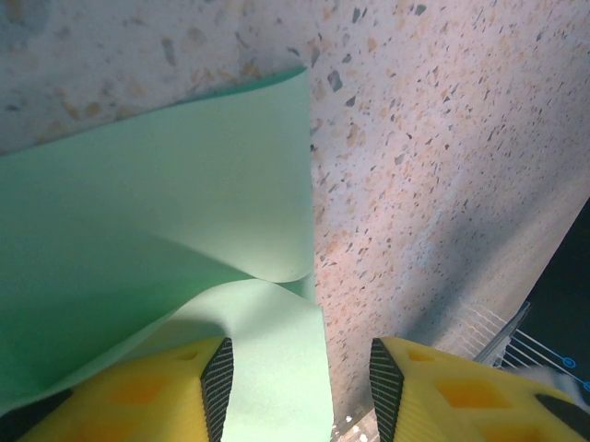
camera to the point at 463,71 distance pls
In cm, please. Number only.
10.6
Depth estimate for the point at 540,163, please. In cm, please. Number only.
21.3
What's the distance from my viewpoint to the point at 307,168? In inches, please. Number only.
3.2
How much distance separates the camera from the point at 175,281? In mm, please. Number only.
72
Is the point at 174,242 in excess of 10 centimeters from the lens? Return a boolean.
False
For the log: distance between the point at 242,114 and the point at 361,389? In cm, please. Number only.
18.0
